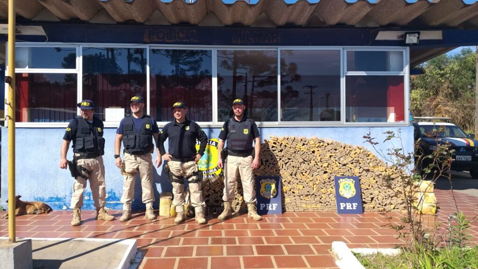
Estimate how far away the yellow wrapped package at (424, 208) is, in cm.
558.2
